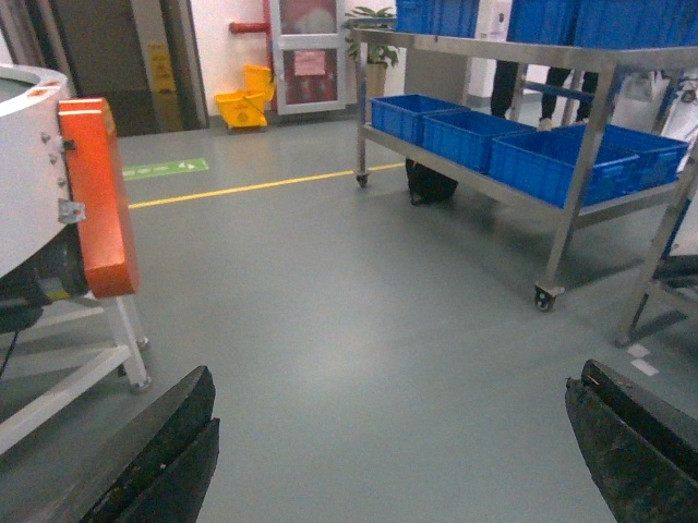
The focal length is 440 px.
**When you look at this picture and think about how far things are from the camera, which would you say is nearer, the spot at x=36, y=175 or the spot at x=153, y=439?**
The spot at x=153, y=439, it seems.

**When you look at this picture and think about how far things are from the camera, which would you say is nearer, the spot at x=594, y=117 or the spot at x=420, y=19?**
The spot at x=594, y=117, it seems.

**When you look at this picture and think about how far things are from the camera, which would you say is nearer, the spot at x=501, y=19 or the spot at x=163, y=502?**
The spot at x=163, y=502, it seems.

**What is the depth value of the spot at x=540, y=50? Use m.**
I'd say 1.44 m.

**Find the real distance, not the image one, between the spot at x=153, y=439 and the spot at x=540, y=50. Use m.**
It's about 1.69 m.

